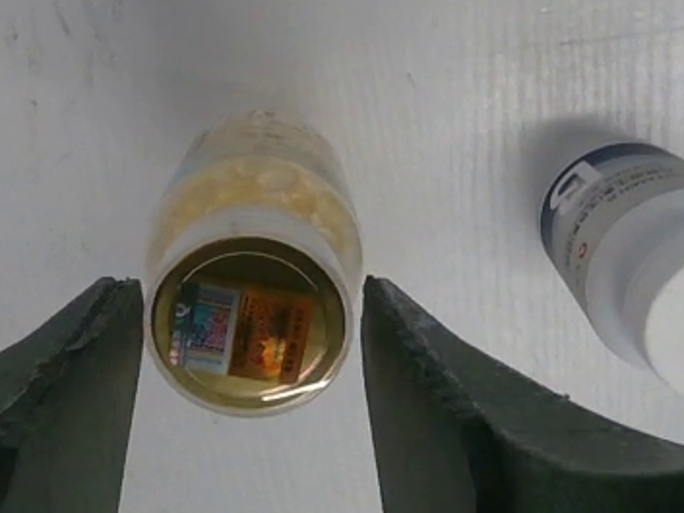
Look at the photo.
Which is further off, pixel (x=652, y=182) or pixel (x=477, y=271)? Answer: pixel (x=477, y=271)
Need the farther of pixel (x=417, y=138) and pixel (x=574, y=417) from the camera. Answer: pixel (x=417, y=138)
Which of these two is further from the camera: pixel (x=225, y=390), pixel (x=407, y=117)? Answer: pixel (x=407, y=117)
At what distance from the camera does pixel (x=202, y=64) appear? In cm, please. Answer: 24.6 centimeters
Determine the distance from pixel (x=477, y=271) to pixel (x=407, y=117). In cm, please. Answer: 5.8 centimeters
